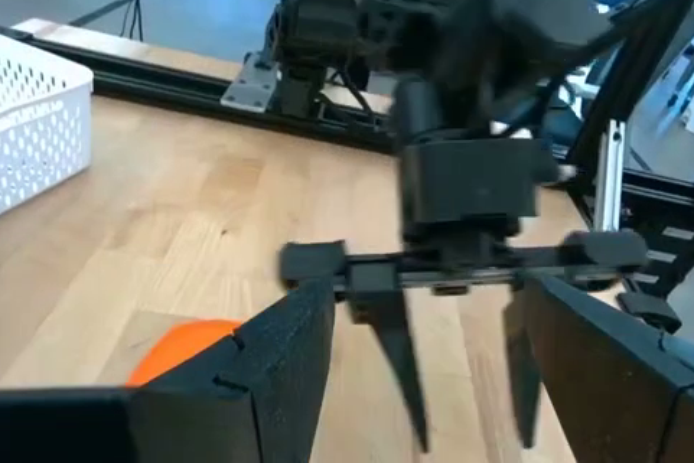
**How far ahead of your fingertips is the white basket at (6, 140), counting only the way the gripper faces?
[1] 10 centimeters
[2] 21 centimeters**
[2]

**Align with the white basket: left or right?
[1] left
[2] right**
[1]

